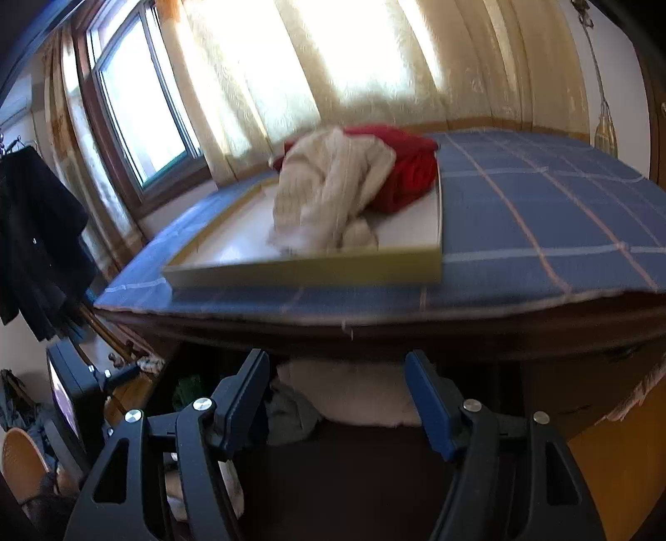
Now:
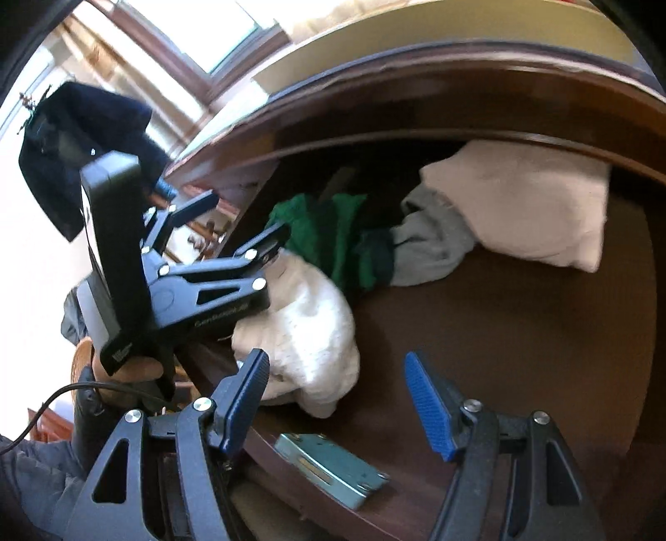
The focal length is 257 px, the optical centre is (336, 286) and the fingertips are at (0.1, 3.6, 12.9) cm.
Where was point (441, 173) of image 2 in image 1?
[289, 374]
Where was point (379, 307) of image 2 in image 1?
[260, 460]
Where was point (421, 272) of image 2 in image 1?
[286, 436]
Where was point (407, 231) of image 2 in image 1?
[275, 407]
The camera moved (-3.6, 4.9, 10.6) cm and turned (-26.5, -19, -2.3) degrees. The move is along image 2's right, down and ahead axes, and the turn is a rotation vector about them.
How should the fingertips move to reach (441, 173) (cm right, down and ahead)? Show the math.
Match in image 1: (289, 374)
Lens distortion: too large to triangulate
Depth ≈ 16.1 cm
Right of the camera ≈ 7.6 cm
Down from the camera ≈ -8.1 cm
Offset = (right, down, depth) - fingertips = (7.6, -8.1, 16.1) - (0.1, 3.6, 12.9) = (7.5, -11.7, 3.2) cm
Between the fingers? no
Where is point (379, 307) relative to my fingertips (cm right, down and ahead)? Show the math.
Match in image 1: (260, 460)
Lens distortion: too large to triangulate
Depth ≈ 20.7 cm
Right of the camera = (x - centre x) · depth / focal length = (379 - 336) · 20.7 / 257 = 3.5 cm
Down from the camera = (y - centre y) · depth / focal length = (307 - 286) · 20.7 / 257 = 1.7 cm
Offset = (right, down, depth) - fingertips = (3.5, 1.7, 20.7) - (0.1, 3.6, 12.9) = (3.4, -1.9, 7.8) cm
Between the fingers? no
